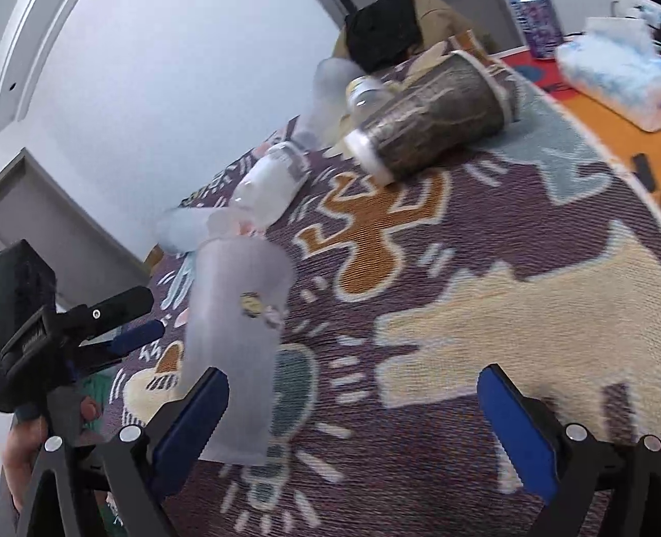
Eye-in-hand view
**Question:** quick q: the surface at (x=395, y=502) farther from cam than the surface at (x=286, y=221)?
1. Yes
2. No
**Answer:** 2

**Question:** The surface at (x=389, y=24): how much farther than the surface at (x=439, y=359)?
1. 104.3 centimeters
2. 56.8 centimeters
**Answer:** 2

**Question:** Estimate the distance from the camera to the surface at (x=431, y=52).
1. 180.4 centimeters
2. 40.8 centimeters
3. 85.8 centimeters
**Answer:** 2

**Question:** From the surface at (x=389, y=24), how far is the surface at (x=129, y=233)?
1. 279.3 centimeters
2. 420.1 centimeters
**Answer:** 1

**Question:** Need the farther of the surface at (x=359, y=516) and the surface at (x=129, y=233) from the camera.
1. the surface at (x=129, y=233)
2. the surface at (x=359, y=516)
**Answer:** 1

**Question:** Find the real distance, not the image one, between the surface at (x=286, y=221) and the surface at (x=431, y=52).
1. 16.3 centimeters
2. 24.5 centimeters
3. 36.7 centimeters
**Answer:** 3

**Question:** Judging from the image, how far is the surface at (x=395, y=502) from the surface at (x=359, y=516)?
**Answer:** 2.2 centimeters.

